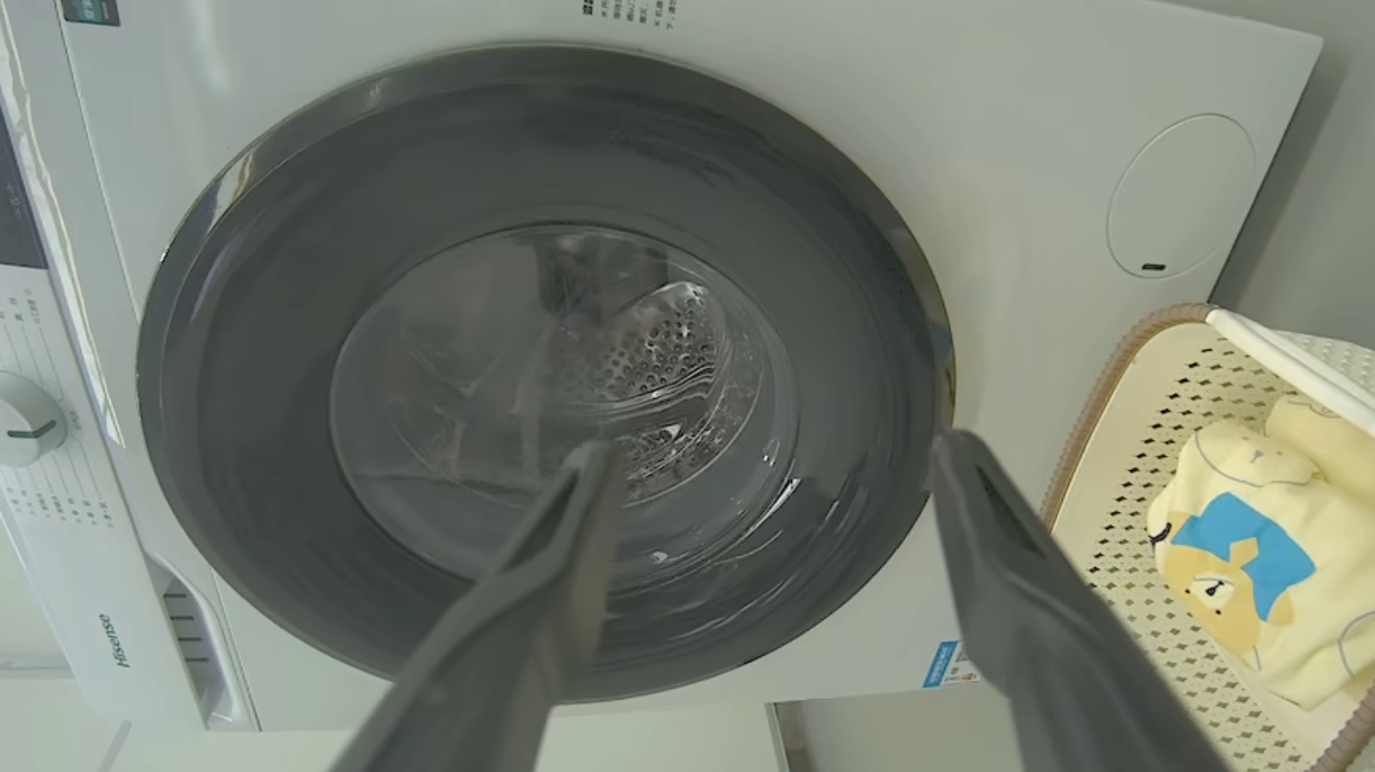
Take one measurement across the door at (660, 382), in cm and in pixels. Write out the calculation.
Real size ≈ 45.8 cm
Edges: (144, 320), (944, 417)
Size in pixels = √((944 − 144)² + (417 − 320)²) = 806 px
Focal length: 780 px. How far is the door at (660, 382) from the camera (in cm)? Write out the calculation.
Distance = focal length × real size ÷ size in pixels = 780 × 45.8 ÷ 806 = 44.3 cm
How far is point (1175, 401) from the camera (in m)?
0.502
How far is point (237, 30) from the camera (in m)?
0.358
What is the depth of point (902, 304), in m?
0.463
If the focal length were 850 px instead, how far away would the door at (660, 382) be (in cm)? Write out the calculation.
Distance = focal length × real size ÷ size in pixels = 850 × 45.8 ÷ 806 = 48.3 cm
